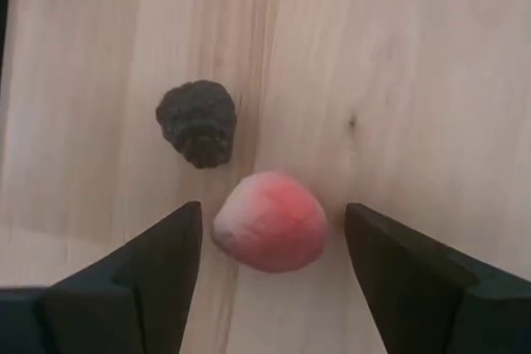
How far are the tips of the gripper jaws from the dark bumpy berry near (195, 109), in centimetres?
approximately 4 centimetres

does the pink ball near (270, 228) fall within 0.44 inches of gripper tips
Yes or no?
no

